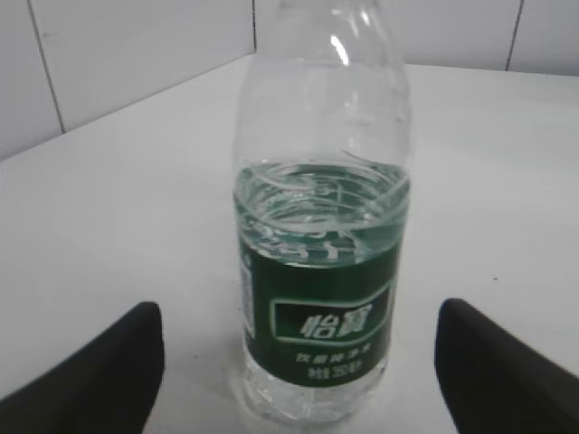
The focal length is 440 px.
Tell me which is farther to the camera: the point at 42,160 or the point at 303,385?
the point at 42,160

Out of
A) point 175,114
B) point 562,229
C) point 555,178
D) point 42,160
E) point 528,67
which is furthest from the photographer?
point 528,67

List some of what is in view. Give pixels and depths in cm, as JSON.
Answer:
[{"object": "bottle", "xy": [317, 272], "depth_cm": 13.4}]

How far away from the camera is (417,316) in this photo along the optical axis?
0.228m

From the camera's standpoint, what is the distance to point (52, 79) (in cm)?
43.0

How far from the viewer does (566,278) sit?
249mm

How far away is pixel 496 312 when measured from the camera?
9.01 inches

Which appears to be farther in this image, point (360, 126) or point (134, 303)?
point (360, 126)

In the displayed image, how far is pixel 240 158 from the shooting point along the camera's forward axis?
39.0 centimetres

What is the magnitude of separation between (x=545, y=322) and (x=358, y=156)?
0.204m

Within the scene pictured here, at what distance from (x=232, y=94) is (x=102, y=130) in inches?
6.26

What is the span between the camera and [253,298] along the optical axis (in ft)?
0.496

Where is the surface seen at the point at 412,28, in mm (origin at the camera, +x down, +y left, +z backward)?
(-251, -178, -647)

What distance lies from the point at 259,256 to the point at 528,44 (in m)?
0.597

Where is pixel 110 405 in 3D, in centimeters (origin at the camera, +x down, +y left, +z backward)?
(3.7, 3.2, -8.2)

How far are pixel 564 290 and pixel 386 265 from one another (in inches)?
6.08

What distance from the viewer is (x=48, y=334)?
223mm

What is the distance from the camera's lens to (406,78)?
0.562 metres
